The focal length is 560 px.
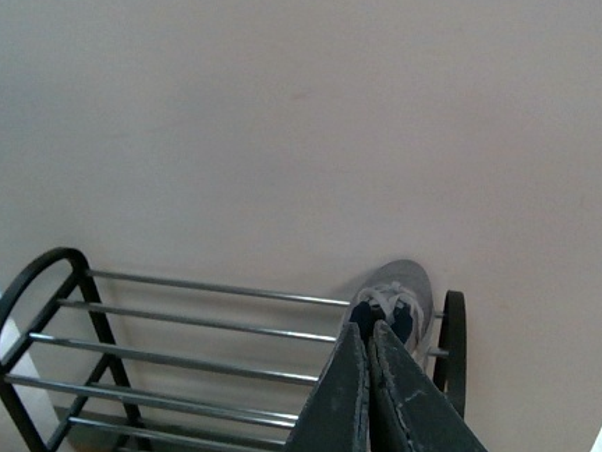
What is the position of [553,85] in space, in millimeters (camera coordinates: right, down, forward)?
(240, -133, 513)

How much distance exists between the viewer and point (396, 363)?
85mm

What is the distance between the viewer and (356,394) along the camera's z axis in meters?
0.079

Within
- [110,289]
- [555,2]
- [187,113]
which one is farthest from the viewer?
[110,289]

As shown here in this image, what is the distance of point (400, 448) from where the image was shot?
0.239 ft

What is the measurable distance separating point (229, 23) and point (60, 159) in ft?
0.957

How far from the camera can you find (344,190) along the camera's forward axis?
24.70 inches

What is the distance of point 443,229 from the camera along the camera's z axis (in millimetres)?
631

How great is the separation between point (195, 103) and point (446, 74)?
0.870ft

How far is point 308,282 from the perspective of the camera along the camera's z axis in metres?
0.718

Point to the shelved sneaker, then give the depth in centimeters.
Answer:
[403,289], 55.6 centimeters

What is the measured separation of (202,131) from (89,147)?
15.0 centimetres

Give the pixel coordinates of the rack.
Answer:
(14,304)

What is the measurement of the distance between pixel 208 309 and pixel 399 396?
72.5 centimetres

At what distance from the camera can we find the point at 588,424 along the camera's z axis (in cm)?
78.4

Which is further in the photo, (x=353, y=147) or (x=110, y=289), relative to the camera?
(x=110, y=289)

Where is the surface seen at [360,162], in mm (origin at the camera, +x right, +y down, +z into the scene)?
(65, -69, 602)

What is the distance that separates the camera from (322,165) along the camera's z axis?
0.614 m

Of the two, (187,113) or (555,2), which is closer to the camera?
(555,2)
